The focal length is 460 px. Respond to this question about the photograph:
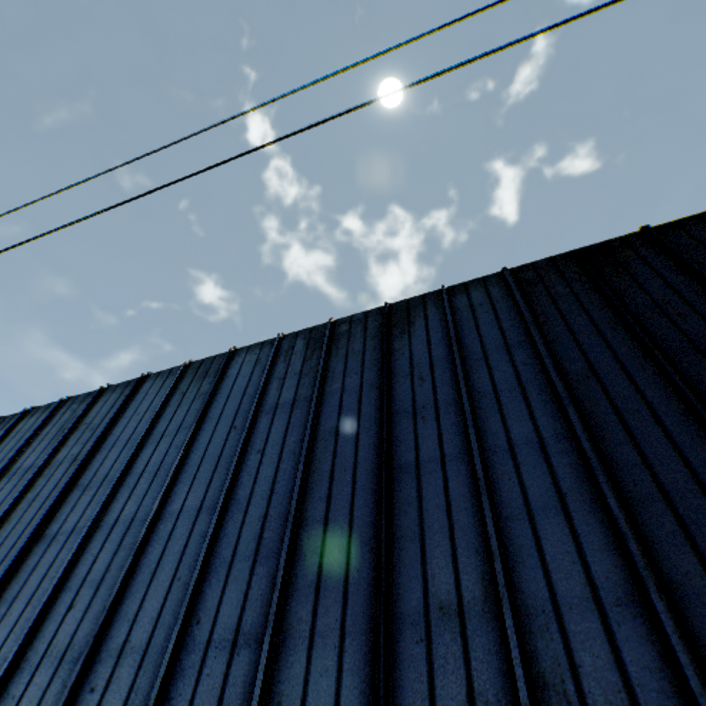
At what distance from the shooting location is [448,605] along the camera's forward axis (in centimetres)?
524

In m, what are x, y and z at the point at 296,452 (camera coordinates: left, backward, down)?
(1.01, -8.23, 1.80)

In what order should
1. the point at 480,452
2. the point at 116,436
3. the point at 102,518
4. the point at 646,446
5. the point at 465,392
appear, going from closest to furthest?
1. the point at 646,446
2. the point at 480,452
3. the point at 465,392
4. the point at 102,518
5. the point at 116,436

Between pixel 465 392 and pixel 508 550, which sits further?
pixel 465 392

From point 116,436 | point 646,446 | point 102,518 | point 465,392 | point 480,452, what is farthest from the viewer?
point 116,436

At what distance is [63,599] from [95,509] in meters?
1.87

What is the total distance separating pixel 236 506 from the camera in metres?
7.71

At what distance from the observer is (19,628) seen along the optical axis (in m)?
7.37

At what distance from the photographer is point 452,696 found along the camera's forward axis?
455 centimetres

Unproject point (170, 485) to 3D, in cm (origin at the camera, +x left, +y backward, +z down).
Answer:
(347, -876, 254)

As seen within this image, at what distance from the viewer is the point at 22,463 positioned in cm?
1168

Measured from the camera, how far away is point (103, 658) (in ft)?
20.9

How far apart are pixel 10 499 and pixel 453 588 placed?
10.4 meters

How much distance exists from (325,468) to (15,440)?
1041 centimetres

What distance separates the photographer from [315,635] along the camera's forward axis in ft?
18.2

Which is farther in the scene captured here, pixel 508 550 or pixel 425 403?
pixel 425 403

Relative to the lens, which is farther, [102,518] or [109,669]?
[102,518]

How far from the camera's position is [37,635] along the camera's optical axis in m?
7.12

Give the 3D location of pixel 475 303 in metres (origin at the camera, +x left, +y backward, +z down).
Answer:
(-2.65, -9.85, -1.04)

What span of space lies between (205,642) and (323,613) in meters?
1.68

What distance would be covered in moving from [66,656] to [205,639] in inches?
92.0

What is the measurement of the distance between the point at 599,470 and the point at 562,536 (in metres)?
0.99

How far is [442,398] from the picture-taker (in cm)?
794
